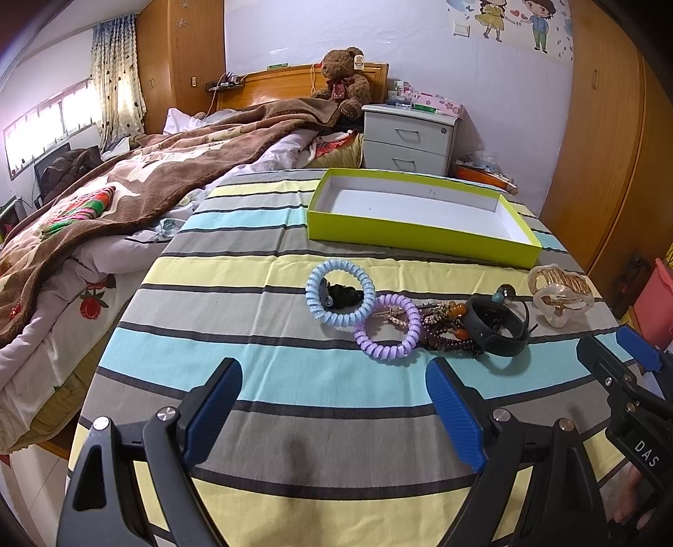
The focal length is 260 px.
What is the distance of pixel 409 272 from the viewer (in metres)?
0.240

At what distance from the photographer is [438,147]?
0.894 m

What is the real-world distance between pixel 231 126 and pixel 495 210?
128.3 centimetres

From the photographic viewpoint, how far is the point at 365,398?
0.154 m

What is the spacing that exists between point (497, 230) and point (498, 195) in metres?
0.075

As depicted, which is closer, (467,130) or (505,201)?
(505,201)

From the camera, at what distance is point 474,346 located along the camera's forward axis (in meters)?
0.169

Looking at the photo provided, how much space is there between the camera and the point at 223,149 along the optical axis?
0.864 meters

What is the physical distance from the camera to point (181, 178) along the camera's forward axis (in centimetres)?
56.8

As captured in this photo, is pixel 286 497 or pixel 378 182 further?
pixel 378 182

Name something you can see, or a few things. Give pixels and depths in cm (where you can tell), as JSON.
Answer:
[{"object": "striped cloth", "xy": [261, 366], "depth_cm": 16.9}, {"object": "brown blanket", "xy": [139, 181], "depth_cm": 64.7}, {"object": "purple coiled hair tie", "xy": [388, 333]}, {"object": "light blue coiled hair tie", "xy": [341, 293]}]

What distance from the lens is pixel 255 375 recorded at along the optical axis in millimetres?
163

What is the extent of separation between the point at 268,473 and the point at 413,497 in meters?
0.084

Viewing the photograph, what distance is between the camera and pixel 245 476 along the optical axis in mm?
113

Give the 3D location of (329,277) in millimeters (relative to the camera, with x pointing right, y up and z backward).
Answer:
(-3, 11, -234)

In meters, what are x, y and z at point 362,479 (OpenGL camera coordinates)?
(0.016, -0.106, -0.116)

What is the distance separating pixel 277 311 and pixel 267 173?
0.345 meters

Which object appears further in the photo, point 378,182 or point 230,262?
point 378,182
